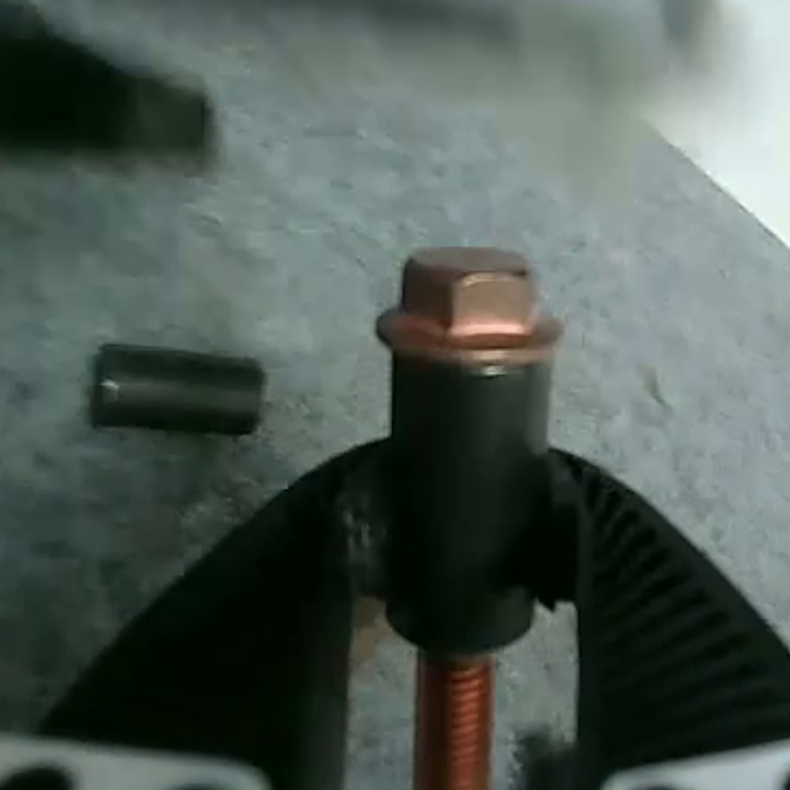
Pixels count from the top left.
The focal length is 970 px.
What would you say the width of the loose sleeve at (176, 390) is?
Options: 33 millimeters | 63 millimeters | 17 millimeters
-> 17 millimeters
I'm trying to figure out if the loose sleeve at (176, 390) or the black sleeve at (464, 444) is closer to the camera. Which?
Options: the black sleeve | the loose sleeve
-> the black sleeve
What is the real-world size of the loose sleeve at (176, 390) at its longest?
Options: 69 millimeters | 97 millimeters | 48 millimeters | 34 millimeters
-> 34 millimeters
